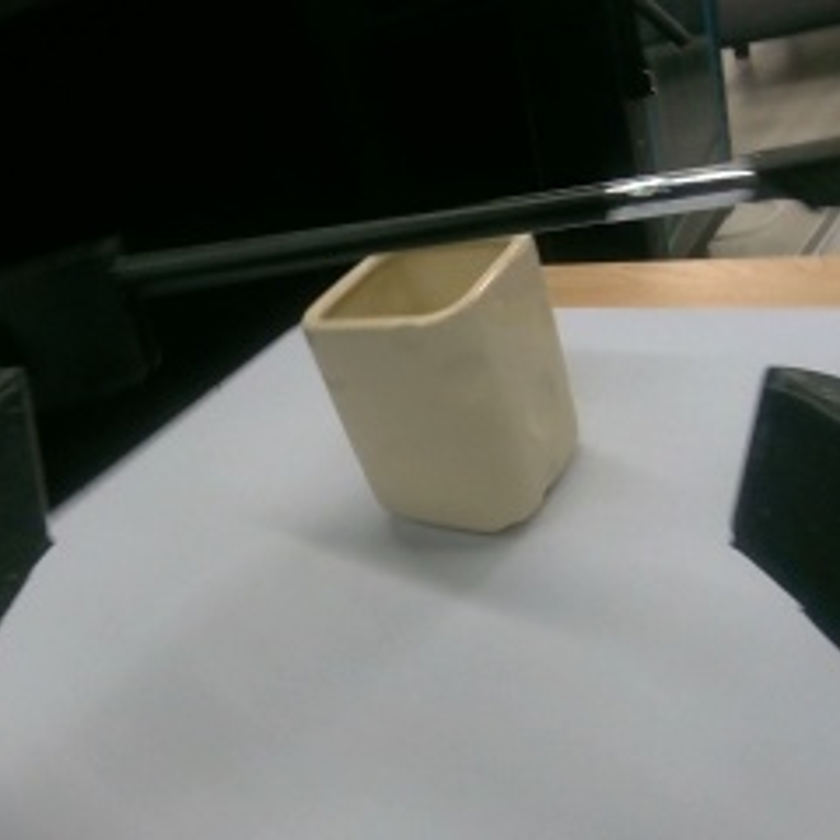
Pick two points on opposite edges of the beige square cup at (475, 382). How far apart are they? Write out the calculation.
Actual span ≈ 9.4 cm
Endpoints: (341, 418), (561, 360)
Span in pixels = √((561 − 341)² + (418 − 360)²) = 228 px
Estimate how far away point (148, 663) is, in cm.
33.6
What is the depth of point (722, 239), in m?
2.007
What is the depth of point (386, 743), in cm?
25.9
